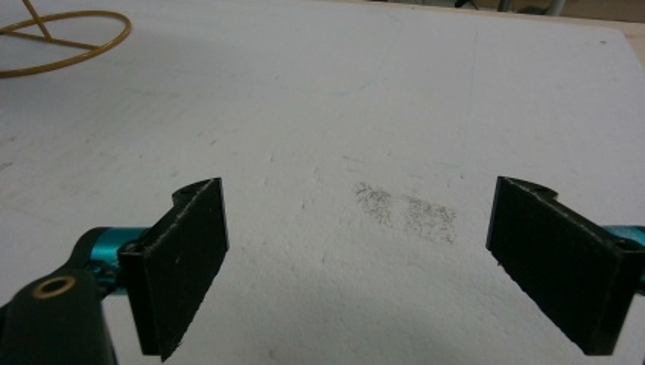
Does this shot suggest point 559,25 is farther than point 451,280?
Yes

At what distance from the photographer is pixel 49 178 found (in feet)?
0.63

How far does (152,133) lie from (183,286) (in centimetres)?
17.5

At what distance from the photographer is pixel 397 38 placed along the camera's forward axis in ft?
1.04

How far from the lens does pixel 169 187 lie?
0.18 meters

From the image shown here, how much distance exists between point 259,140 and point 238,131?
0.02 metres

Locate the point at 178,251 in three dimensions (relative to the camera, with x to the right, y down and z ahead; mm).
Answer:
(-33, 16, 75)

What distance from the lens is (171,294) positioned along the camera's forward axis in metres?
0.07

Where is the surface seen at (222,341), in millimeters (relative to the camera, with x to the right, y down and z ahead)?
(-37, 60, 124)

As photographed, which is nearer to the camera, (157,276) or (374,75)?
(157,276)

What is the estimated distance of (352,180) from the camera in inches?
7.18

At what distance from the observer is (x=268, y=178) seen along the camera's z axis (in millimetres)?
186

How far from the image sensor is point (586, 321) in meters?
0.07

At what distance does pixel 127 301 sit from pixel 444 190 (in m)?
0.15

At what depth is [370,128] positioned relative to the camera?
21.6cm

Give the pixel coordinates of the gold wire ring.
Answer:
(66, 46)

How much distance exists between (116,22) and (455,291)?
449 millimetres
